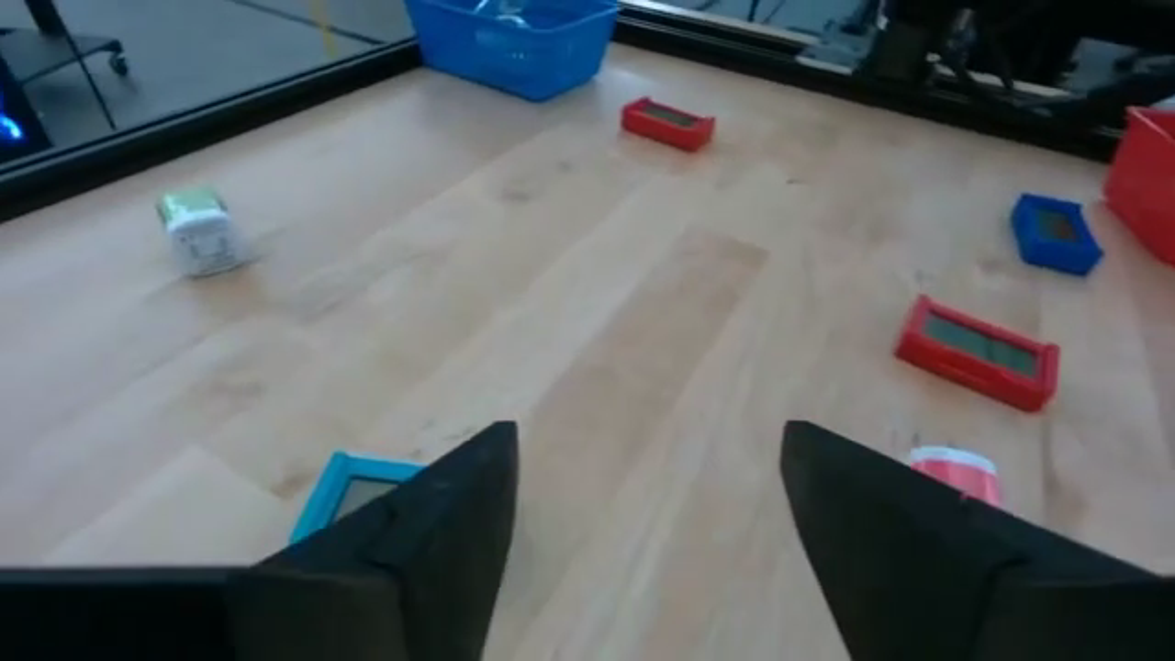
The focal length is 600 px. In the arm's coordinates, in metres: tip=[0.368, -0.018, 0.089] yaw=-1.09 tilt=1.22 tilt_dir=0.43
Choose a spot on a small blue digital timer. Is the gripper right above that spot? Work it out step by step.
Small blue digital timer: at (1058, 246)
Spot straight below the gripper: (588, 655)
Offset right in the image ~ 0.265 m
Offset up in the image ~ 0.219 m
Image right, in the arm's axes = (cos(yaw), sin(yaw)) = (cos(-1.09), sin(-1.09)) = (0.462, -0.887)
Image up, in the arm's axes = (-sin(yaw), cos(yaw)) = (0.887, 0.462)
Move = offset right * image right + offset up * image up = 0.265 * (0.462, -0.887) + 0.219 * (0.887, 0.462) = (0.317, -0.134) m
New position = tip + move = (0.368, -0.018) + (0.317, -0.134) = (0.685, -0.152) m
Distance to move = sqrt(0.317**2 + (-0.134)**2) = 0.344 m
Lined up (within 0.02 m)? 0.344 >= 0.02, so no
